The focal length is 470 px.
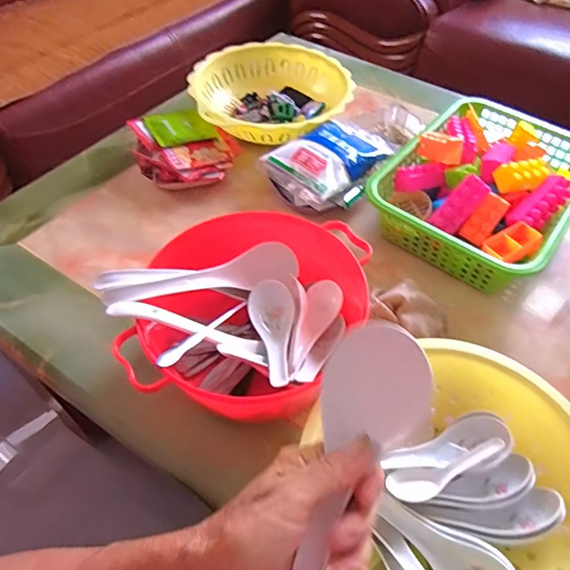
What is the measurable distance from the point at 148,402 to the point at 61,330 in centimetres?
13.5

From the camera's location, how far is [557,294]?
613mm

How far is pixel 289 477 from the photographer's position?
0.876 feet

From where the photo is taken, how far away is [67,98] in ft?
3.392

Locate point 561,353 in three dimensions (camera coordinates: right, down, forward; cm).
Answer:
(30.7, 7.6, 50.6)

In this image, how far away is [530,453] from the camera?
41.7 centimetres

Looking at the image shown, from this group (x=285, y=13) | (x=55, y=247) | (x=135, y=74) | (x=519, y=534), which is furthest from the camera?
(x=285, y=13)

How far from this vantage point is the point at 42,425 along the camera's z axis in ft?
3.647

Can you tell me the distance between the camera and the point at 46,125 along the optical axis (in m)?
1.014

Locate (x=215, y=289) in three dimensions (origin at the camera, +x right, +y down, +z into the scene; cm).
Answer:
(-6.9, 0.4, 47.4)

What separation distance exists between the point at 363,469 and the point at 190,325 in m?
0.226

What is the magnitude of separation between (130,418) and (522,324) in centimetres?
45.0

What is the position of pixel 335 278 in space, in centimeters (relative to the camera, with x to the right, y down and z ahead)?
(5.7, -0.7, 51.8)

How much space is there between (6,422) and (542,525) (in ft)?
3.680

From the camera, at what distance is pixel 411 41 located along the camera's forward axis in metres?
1.242

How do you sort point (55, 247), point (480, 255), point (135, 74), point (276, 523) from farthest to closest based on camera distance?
point (135, 74)
point (55, 247)
point (480, 255)
point (276, 523)

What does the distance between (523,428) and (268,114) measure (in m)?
0.555

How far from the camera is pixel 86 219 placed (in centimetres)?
63.5

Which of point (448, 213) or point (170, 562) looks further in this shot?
point (448, 213)

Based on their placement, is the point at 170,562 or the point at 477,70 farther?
the point at 477,70

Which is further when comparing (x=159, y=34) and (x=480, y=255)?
(x=159, y=34)

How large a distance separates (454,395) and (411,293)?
11.4 centimetres

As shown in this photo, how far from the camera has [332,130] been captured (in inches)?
25.72
